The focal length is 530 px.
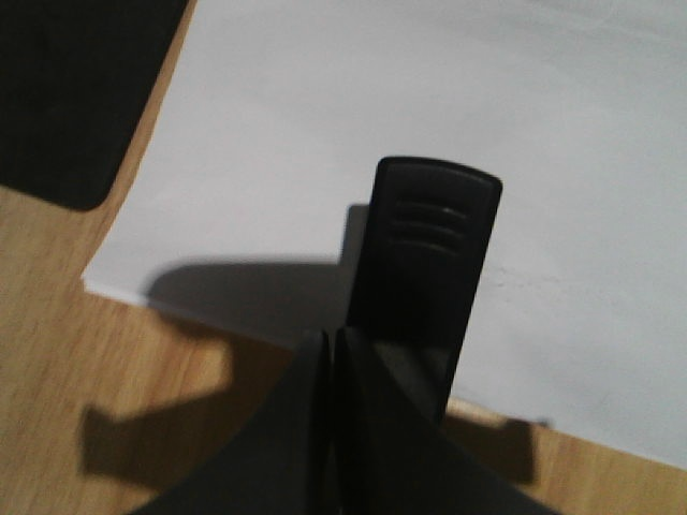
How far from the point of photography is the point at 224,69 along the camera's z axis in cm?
24.1

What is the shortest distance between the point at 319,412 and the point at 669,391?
0.568 ft

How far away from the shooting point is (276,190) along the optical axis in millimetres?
227

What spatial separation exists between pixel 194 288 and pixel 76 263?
0.181ft

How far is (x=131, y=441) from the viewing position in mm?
214

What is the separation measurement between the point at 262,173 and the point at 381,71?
0.07 metres

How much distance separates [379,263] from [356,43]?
0.431 feet

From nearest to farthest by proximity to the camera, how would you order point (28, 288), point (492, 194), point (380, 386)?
point (380, 386), point (492, 194), point (28, 288)

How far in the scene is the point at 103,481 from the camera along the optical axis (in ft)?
0.70

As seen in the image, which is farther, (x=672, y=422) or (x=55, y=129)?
(x=55, y=129)

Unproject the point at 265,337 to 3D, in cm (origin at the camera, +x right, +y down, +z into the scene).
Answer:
(-2.4, 4.0, 21.4)

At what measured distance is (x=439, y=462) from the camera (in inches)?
2.73

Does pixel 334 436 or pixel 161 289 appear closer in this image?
pixel 334 436

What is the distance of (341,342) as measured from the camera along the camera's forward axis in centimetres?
11.0

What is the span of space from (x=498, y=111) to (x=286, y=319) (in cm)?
12.4

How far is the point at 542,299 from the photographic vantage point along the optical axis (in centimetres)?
20.8

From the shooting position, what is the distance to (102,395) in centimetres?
21.9

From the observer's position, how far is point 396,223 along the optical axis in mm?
144

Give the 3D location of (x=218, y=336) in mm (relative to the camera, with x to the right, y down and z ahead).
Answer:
(-43, 40, 217)

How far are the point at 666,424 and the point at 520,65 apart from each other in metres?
0.15

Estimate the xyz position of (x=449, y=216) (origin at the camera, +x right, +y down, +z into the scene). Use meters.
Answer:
(0.033, -0.006, 0.140)

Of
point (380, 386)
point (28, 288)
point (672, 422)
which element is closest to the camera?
point (380, 386)

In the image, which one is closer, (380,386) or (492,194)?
(380,386)
